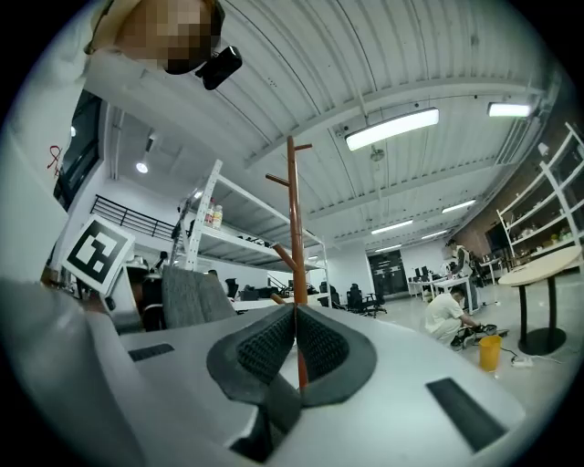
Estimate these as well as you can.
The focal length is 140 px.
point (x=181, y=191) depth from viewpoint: 274 centimeters
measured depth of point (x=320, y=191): 264 centimeters
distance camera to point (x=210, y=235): 73 centimeters
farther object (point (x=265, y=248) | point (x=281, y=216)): point (x=281, y=216)
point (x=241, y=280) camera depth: 386 centimeters
